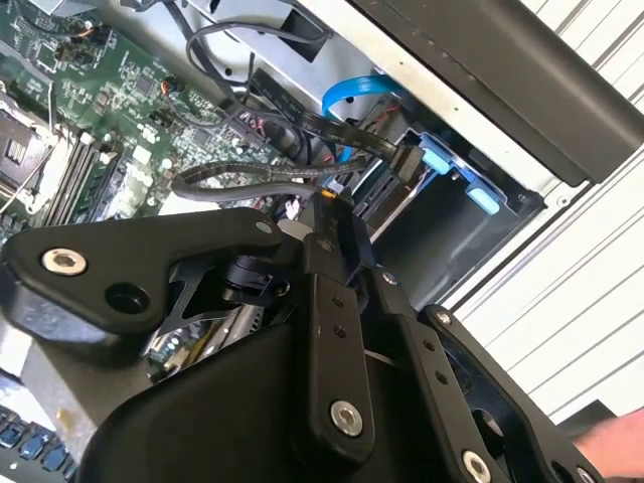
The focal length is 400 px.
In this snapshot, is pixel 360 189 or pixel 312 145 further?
pixel 312 145

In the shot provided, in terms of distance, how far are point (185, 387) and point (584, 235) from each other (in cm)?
37.1

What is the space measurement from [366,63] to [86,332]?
0.198 meters

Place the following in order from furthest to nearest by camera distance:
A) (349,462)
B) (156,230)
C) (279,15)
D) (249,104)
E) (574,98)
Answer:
(249,104)
(279,15)
(574,98)
(156,230)
(349,462)

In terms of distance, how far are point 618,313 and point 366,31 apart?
0.365 meters

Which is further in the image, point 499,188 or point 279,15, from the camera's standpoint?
point 279,15

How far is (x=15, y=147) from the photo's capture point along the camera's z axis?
1.136ft

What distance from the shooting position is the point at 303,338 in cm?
8.1

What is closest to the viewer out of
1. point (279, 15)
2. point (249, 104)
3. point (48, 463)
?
point (279, 15)

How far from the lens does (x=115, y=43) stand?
0.305 metres

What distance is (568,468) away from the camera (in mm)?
81

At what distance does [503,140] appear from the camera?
16.0cm

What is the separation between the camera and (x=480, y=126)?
0.521 ft

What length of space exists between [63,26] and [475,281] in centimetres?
34.5

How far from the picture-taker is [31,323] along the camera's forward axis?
64mm

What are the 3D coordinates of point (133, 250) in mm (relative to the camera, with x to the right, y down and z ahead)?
(-38, 2, 80)

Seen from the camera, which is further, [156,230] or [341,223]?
[341,223]

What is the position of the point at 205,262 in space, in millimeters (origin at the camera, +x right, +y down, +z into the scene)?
(-28, 5, 96)

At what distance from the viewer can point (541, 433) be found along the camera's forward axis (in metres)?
0.087

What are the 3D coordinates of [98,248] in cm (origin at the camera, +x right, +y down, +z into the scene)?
(-4.3, 0.2, 7.6)

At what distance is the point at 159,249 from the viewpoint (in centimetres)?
8.4

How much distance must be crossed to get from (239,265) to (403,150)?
0.085m
